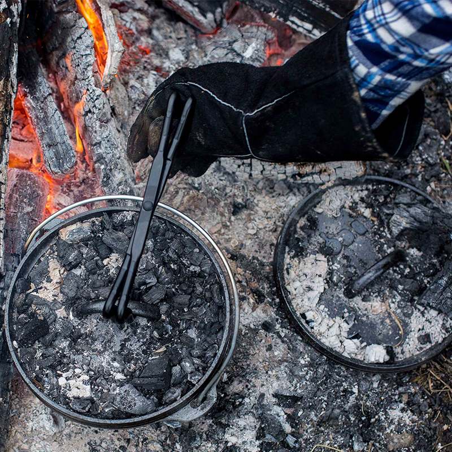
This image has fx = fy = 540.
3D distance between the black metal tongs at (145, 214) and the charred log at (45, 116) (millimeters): 304
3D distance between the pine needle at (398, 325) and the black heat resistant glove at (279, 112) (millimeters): 366
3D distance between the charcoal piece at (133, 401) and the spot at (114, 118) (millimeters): 382
